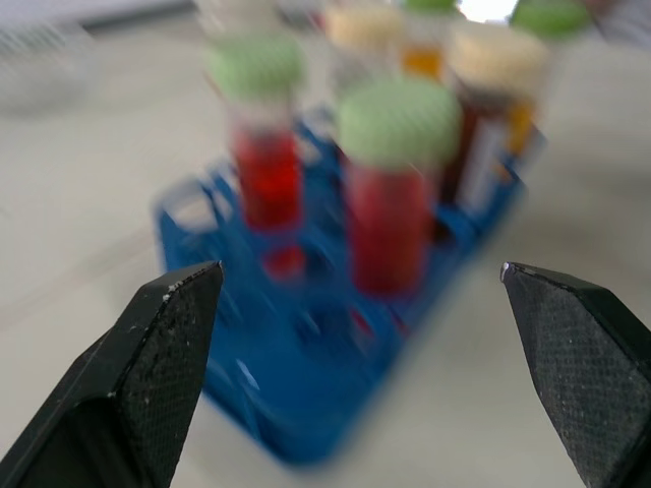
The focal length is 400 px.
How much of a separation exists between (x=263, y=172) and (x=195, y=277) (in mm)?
105

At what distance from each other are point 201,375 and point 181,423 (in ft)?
0.039

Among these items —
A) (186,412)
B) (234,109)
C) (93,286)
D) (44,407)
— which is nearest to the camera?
(44,407)

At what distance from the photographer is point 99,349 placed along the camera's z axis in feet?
0.200

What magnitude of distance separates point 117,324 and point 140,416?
0.015 meters

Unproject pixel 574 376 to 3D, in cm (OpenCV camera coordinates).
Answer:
(4.5, 2.4, 7.2)

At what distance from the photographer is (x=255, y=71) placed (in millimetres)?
146

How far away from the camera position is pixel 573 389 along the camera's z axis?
0.072 metres

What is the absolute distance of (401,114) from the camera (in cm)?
12.7

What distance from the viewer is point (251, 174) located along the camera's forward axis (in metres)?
0.180

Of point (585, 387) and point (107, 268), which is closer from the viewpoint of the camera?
point (585, 387)

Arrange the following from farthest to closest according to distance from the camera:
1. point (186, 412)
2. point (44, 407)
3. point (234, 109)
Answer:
point (234, 109)
point (186, 412)
point (44, 407)

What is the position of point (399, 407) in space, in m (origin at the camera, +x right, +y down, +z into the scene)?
(0.029, 0.065, 0.159)

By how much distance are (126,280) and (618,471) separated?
0.213 metres

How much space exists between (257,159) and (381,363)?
102 mm

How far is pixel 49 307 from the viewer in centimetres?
19.7

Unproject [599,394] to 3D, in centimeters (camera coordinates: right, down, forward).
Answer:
(4.5, 2.5, 6.5)

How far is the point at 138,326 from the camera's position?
0.209 feet

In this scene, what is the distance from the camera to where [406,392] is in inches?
6.44

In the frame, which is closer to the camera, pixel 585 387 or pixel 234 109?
pixel 585 387

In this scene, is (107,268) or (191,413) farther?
(107,268)

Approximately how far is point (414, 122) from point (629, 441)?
96mm

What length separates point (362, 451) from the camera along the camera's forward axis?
0.147 meters
